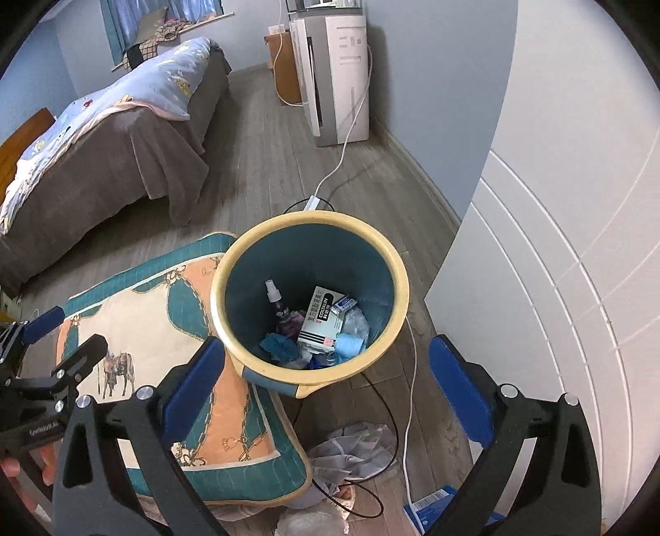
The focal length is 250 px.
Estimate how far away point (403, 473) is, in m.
0.370
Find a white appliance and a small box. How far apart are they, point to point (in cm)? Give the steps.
White appliance: pixel (326, 71), depth ~ 70.4 cm
Small box: pixel (321, 326), depth ~ 45.7 cm
Offset in the image plane ~ 81.5 cm
Depth offset = 70.4 - 45.7 = 24.7 cm
Straight-line distance = sqrt(offset in the image plane**2 + depth offset**2) = sqrt(81.5**2 + 24.7**2) = 85.2 cm
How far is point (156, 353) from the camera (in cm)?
31.5
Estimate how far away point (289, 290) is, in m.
0.494
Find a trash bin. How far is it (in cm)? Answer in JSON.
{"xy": [303, 250], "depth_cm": 43.0}
